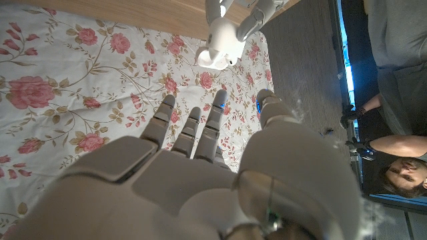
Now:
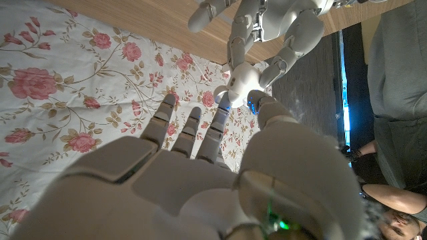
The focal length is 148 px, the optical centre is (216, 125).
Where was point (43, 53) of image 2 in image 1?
[32, 59]
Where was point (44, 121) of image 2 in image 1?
[50, 127]
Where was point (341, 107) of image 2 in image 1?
[343, 66]
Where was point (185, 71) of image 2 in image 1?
[177, 54]
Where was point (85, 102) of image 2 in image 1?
[85, 103]
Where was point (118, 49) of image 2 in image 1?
[106, 42]
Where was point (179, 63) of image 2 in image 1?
[170, 48]
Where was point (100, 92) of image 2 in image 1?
[97, 90]
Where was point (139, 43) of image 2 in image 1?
[125, 32]
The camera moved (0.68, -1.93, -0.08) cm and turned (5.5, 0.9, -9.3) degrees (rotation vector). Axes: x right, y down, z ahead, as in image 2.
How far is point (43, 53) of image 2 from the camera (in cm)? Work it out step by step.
Same point in image 1: (32, 59)
Lens distortion: small, but non-square pixels can throw off triangulation
Depth by eye ≈ 41.0 cm
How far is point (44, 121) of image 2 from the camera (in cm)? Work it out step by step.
Same point in image 1: (50, 127)
Lens distortion: small
With the camera's turn undone = (50, 127) rotated by (-5.5, -0.9, 9.3) degrees = (46, 114)
Parallax in y = 114 - 121 = -7 px, too small to triangulate
Depth by eye ≈ 40.9 cm
